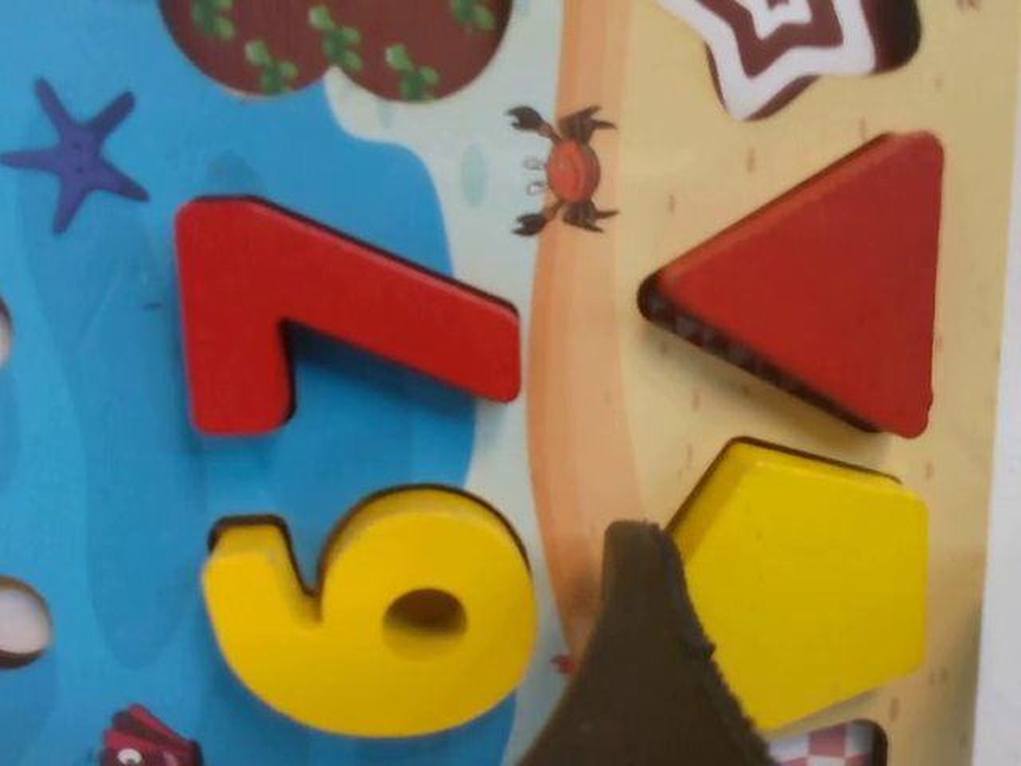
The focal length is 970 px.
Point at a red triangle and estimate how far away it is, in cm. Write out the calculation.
Pixel: (830, 288)
Edge pixels: (657, 272), (934, 285)
Apparent size = sqrt((934 - 657)**2 + (285 - 272)**2) = 277 px
Actual size ~ 3.2 cm
Depth = focal length * actual size / apparent size = 970 * 3.2 / 277 = 11.2 cm
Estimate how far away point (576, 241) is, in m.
0.115
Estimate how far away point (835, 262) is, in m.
0.112
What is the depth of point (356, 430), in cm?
11.8
